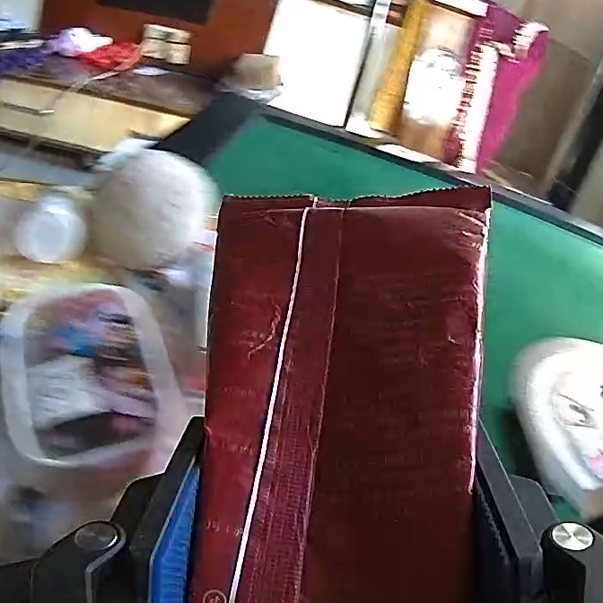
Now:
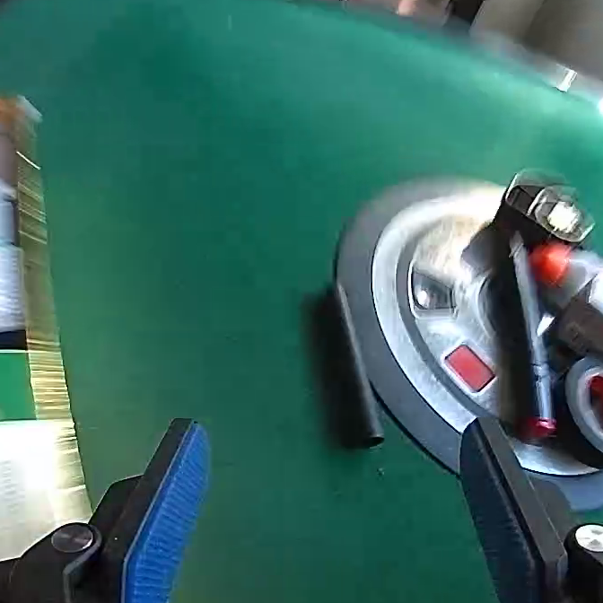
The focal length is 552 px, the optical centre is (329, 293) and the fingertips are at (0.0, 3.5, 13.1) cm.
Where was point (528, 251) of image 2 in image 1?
out of view
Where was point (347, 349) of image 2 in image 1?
[524, 444]
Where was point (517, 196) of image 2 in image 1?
out of view
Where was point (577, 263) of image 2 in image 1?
out of view
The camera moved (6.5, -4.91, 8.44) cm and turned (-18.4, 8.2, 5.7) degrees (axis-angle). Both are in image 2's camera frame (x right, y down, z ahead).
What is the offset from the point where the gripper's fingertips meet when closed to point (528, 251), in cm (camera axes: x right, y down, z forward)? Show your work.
In image 1: out of view, so can't triangulate
Estimated depth ≈ 32.8 cm
Right of the camera ≈ 12.4 cm
Down from the camera ≈ -2.6 cm
Offset = (right, down, depth) - fingertips = (12.4, -2.6, 32.8) - (0.0, 3.5, 13.1) = (12.4, -6.1, 19.7) cm
Between the fingers? no
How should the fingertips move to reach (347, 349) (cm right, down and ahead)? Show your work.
In image 1: (524, 444)
Lens distortion: too large to triangulate
Estimated depth ≈ 24.5 cm
Right of the camera = (x - centre x) · depth / focal length = (347 - 329) · 24.5 / 552 = 0.8 cm
Down from the camera = (y - centre y) · depth / focal length = (349 - 293) · 24.5 / 552 = 2.5 cm
Offset = (right, down, depth) - fingertips = (0.8, 2.5, 24.5) - (0.0, 3.5, 13.1) = (0.8, -1.0, 11.4) cm
Between the fingers? no
